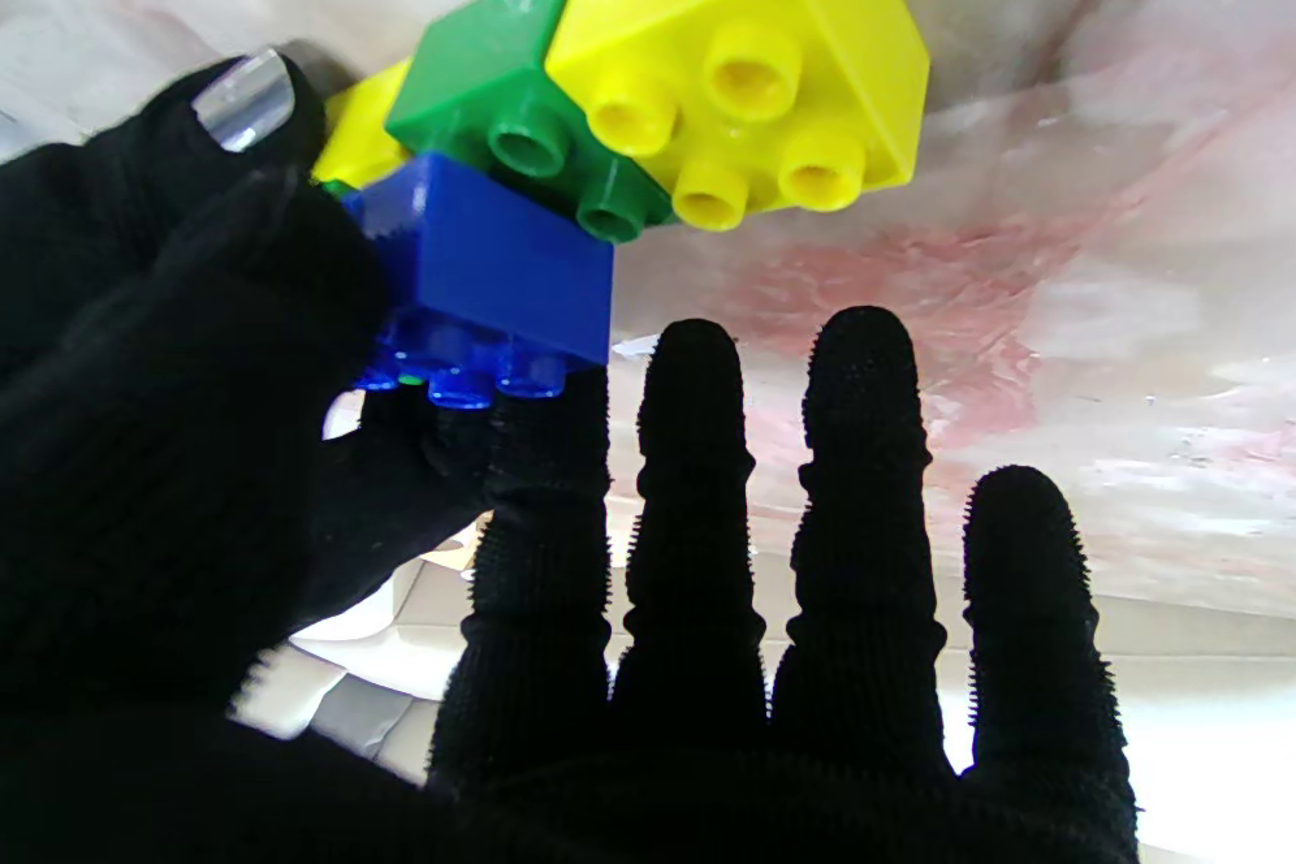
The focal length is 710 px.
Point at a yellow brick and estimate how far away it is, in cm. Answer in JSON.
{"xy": [735, 55], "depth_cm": 6.8}
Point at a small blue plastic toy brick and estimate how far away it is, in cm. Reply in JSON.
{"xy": [499, 270], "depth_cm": 9.5}
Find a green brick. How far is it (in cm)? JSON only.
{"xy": [480, 111], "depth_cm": 8.8}
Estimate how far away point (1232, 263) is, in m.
0.114
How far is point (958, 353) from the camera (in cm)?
16.4
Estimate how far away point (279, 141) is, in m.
0.109
